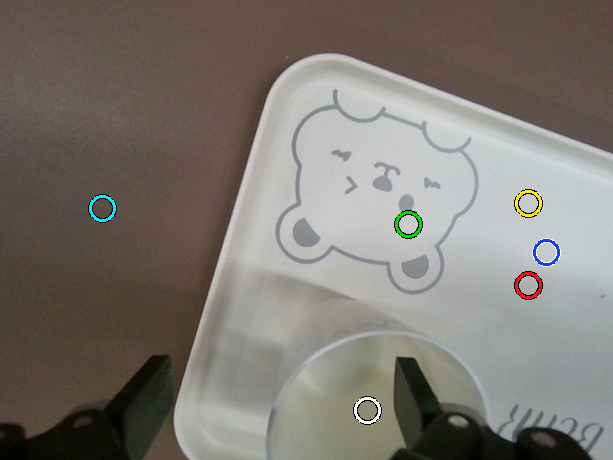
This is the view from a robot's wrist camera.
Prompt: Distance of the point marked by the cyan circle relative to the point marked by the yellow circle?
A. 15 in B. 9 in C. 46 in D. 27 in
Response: B. 9 in

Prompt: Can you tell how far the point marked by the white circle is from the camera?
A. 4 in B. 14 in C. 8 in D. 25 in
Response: C. 8 in

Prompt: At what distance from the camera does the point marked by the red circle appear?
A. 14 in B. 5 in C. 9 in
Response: C. 9 in

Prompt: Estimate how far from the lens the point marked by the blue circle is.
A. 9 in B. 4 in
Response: A. 9 in

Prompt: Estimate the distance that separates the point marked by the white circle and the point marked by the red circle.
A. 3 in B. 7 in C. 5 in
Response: C. 5 in

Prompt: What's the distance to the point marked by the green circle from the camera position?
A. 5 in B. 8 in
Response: B. 8 in

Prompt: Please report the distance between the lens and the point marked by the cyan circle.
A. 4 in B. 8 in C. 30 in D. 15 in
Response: B. 8 in

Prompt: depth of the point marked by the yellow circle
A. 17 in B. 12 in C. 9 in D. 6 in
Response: C. 9 in

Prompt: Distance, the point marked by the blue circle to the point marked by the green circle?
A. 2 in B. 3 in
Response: B. 3 in

